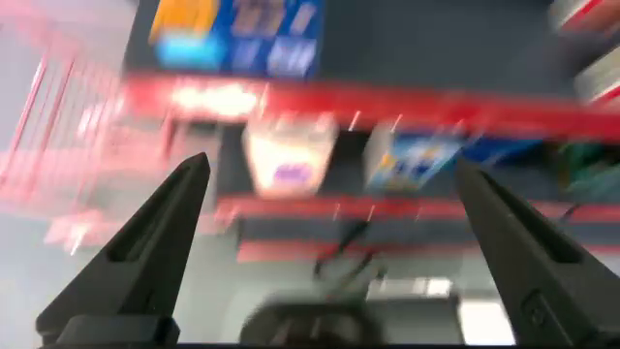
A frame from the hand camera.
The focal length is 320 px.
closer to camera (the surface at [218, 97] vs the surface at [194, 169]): surface at [194, 169]
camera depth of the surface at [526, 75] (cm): 38.9
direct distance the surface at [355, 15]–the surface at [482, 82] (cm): 18.1
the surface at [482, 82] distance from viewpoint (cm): 38.2
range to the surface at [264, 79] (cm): 36.0
